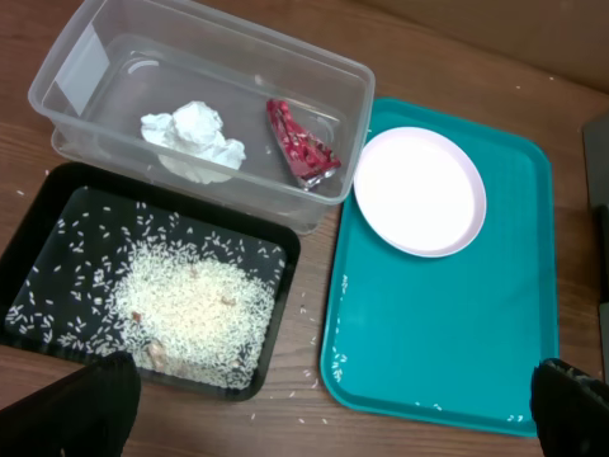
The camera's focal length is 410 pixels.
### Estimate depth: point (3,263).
15.9 in

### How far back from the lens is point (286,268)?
18.9 in

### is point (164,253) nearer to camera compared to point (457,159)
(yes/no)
yes

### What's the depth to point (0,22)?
20.5 in

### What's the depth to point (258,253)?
19.0 in

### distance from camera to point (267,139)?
20.9 in

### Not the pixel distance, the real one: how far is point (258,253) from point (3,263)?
9.5 in

